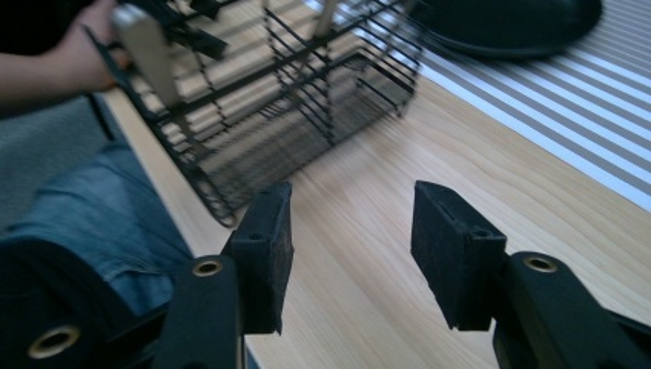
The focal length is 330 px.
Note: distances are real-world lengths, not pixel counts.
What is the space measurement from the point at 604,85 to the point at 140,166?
50.8 cm

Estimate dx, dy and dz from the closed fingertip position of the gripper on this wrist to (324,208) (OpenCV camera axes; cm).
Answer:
(-0.9, 1.3, 15.8)

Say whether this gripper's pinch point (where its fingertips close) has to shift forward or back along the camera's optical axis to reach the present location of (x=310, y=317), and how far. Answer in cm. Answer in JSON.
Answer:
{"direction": "forward", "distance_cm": 11.1}

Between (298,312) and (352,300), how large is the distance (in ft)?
0.122

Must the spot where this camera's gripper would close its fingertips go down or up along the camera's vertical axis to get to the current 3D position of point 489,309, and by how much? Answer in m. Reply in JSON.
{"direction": "down", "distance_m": 0.021}

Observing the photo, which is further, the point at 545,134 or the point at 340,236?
the point at 545,134

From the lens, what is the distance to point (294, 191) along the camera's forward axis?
11.08 inches

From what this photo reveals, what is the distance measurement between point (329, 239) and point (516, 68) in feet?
0.898

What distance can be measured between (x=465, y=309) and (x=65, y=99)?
1.470ft

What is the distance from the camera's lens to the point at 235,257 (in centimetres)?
7.1

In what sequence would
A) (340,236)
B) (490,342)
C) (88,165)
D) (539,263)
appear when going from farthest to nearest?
(88,165), (340,236), (490,342), (539,263)

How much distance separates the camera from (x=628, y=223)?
0.244m

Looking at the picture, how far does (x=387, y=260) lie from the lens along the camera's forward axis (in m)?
0.242

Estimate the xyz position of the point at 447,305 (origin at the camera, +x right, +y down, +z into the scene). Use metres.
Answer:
(0.029, 0.029, 0.079)

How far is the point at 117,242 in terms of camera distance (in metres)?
0.362

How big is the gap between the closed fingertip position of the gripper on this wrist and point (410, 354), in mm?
144

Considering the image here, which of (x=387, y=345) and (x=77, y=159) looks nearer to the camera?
(x=387, y=345)

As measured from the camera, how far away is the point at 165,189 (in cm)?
29.1

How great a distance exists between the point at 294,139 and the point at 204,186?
9.1cm

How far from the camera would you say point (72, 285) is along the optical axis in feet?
0.914

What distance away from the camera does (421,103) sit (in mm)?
330

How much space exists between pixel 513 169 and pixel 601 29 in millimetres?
241

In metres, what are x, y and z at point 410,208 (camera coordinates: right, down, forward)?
(0.068, 0.019, 0.265)

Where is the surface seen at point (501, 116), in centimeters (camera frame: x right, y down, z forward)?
(16.6, -6.4, 31.3)

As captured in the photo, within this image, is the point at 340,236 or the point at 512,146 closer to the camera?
the point at 340,236

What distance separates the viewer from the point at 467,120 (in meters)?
0.313

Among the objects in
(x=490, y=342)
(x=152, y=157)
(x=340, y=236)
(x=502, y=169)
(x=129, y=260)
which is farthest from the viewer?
(x=129, y=260)
